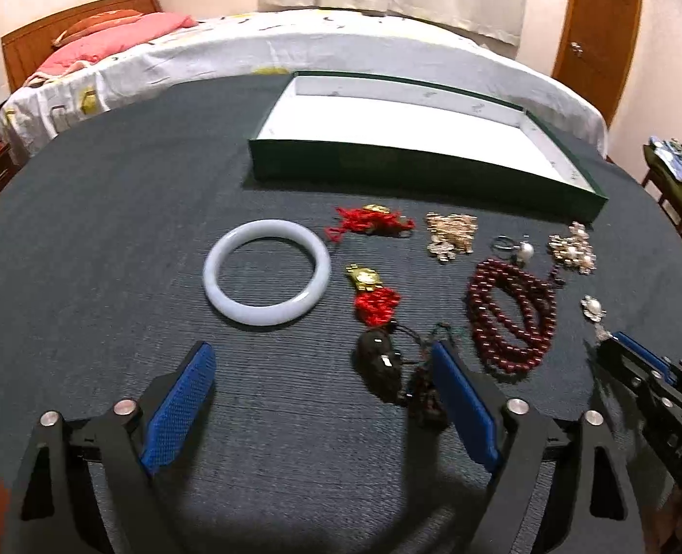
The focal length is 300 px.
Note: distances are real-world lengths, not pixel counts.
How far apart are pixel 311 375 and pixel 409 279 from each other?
0.249ft

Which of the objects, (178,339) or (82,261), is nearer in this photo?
(178,339)

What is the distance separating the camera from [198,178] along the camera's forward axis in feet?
0.691

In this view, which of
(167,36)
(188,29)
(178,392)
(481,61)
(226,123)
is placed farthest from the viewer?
(188,29)

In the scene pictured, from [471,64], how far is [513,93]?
0.113m

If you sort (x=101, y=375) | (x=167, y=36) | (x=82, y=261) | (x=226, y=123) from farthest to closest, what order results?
1. (x=167, y=36)
2. (x=226, y=123)
3. (x=82, y=261)
4. (x=101, y=375)

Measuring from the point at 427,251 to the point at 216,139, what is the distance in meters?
0.223

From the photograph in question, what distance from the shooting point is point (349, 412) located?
0.119 m

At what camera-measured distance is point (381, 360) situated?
0.402 ft

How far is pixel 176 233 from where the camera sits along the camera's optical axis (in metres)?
0.174

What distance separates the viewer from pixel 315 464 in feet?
0.341

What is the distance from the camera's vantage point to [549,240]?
7.73 inches

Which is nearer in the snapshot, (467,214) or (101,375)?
(101,375)

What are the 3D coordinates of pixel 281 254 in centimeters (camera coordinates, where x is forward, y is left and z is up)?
(16.9, 3.4, 1.3)

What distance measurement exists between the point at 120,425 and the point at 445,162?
222 millimetres

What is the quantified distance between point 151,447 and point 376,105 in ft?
1.234

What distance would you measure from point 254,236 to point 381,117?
0.217 m

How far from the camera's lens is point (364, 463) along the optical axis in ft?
0.346

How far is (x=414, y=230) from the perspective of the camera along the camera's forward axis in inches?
7.43

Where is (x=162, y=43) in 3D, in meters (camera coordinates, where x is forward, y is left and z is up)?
(0.602, 0.558, 0.742)

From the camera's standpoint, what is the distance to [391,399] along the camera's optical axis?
0.406ft

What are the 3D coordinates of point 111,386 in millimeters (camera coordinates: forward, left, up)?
(110, 113, -57)

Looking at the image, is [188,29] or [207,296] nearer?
[207,296]
